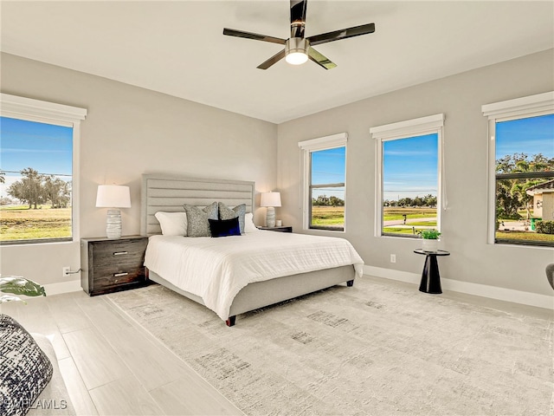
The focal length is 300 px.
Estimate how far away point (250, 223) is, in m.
4.955
